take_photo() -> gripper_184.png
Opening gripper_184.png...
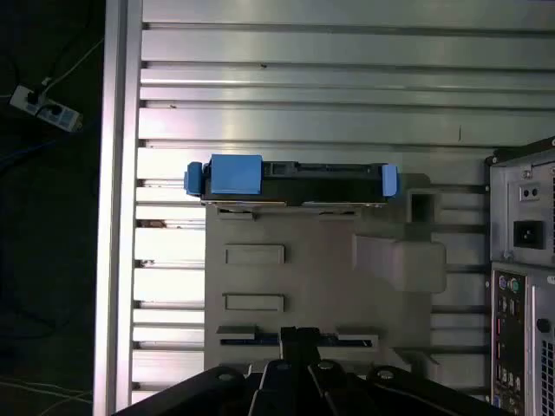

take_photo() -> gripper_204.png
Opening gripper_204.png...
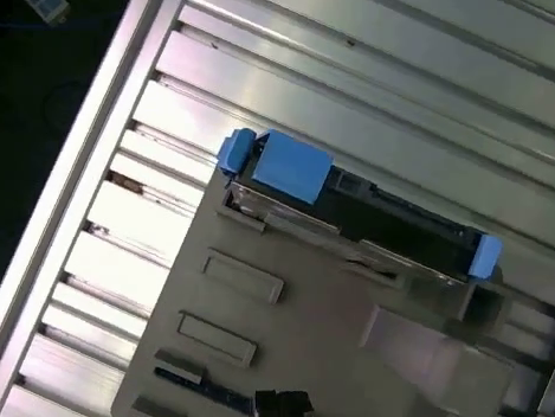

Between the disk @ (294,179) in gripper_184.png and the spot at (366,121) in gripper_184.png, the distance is 0.191 m.
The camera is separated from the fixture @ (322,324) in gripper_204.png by 0.325 m.
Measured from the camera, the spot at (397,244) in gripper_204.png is 0.184 m away.
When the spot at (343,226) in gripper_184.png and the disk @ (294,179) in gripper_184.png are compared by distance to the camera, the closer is the disk @ (294,179) in gripper_184.png.
